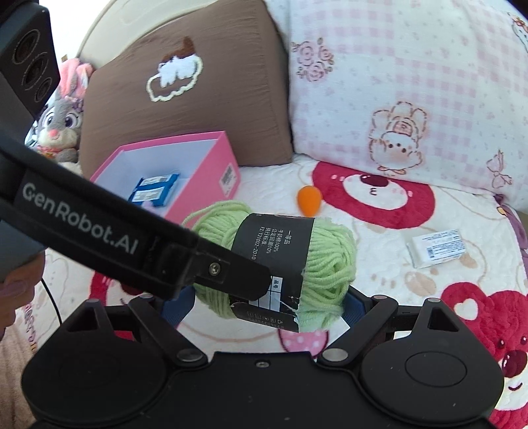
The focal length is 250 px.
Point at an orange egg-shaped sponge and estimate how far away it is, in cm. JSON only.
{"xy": [309, 197], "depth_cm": 36.5}
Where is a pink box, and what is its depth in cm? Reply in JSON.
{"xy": [204, 161], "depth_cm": 33.6}
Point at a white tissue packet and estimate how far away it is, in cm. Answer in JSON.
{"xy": [437, 247], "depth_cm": 26.9}
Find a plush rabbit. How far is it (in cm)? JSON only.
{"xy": [66, 133], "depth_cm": 54.3}
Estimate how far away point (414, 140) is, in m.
0.33
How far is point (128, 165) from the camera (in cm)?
50.7
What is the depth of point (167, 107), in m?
0.42
